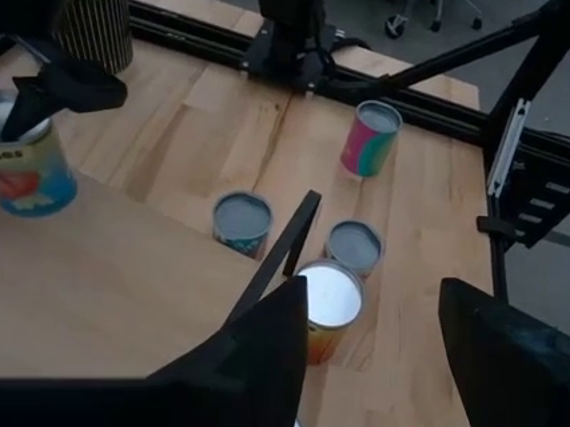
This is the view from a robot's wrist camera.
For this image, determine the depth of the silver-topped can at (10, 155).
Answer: 39.1 centimetres.
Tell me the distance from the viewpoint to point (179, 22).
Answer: 75.0 centimetres.
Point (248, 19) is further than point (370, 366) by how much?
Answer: 36.6 centimetres.
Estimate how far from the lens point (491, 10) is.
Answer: 328.3 centimetres.
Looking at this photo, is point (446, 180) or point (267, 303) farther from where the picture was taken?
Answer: Point (446, 180).
